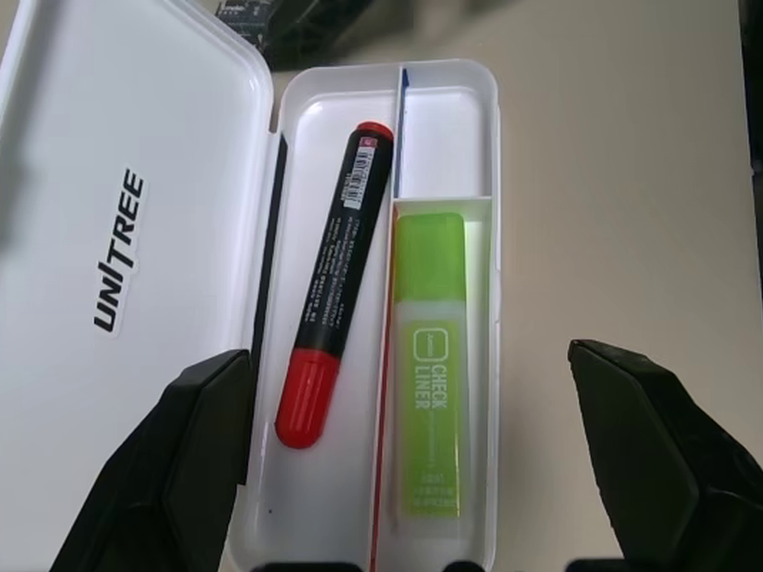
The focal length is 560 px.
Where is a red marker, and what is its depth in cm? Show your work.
Position in the image: (335, 287)
Edges: (292, 448), (376, 124)
Apparent size = sqrt((376 - 292)^2 + (448 - 124)^2) = 335 px
Physical size: about 12.6 cm
Distance from the camera = focal length * physical size / apparent size = 560 * 12.6 / 335 = 21.1 cm
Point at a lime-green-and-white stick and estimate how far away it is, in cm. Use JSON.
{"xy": [431, 371], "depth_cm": 19.0}
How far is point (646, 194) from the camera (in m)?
0.21
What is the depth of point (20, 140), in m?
0.15
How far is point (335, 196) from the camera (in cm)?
21.2
